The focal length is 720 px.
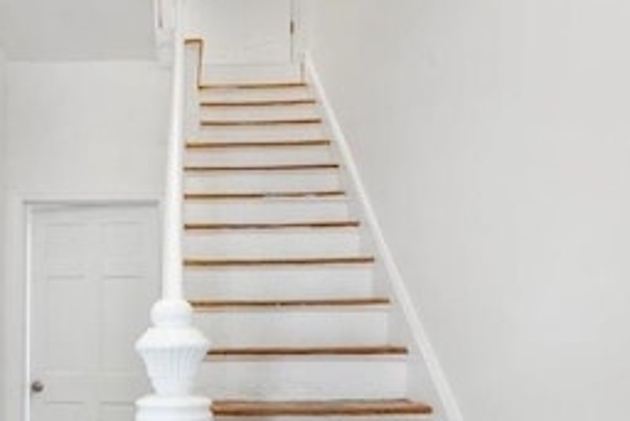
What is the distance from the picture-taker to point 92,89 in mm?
3875

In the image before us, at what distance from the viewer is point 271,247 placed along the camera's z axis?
3.04 m

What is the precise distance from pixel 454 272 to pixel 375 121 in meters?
1.11

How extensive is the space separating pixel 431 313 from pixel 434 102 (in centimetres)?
67

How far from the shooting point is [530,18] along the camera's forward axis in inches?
72.6

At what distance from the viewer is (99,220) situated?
383 centimetres

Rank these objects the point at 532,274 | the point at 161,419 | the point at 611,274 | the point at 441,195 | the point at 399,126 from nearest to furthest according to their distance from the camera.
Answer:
the point at 161,419
the point at 611,274
the point at 532,274
the point at 441,195
the point at 399,126

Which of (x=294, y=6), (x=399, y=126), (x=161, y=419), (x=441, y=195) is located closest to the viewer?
(x=161, y=419)

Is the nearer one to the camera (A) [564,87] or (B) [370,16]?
(A) [564,87]

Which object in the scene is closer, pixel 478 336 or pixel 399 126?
pixel 478 336

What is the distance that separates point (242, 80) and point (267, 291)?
272 centimetres

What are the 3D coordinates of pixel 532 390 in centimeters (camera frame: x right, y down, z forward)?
(47, 41, 169)

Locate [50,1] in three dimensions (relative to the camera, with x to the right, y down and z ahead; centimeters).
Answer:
(-122, -95, 333)

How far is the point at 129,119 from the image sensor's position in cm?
389

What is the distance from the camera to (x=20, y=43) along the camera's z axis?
363cm

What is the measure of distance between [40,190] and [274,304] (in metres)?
1.75

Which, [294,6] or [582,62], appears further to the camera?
[294,6]

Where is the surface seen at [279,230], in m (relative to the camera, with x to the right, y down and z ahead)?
(-0.16, 0.09, 3.03)

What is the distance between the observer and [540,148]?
1751 mm

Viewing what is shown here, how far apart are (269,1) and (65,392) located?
3.13m

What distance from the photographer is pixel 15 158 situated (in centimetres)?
372

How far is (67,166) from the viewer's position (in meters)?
3.77

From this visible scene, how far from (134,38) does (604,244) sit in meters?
2.84
